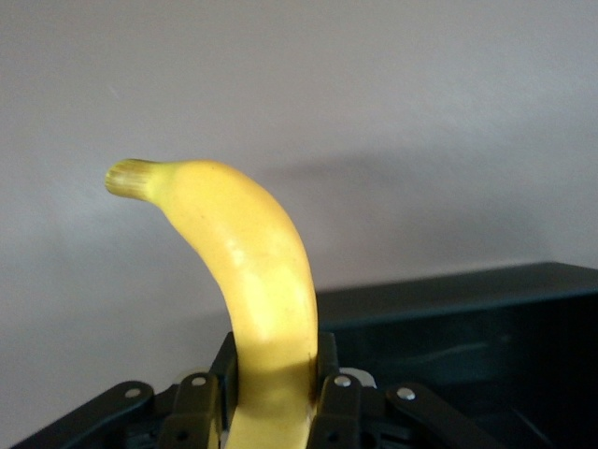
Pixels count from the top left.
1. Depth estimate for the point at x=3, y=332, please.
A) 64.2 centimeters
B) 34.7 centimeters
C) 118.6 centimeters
B)
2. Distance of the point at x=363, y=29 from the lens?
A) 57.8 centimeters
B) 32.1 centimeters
B)
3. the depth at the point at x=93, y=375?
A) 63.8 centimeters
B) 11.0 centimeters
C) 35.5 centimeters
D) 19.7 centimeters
C)
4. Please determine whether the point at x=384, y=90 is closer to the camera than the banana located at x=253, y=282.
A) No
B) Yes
A)
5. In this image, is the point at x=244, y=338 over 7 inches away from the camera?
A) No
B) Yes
A)
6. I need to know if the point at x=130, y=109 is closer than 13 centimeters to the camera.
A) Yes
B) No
B)
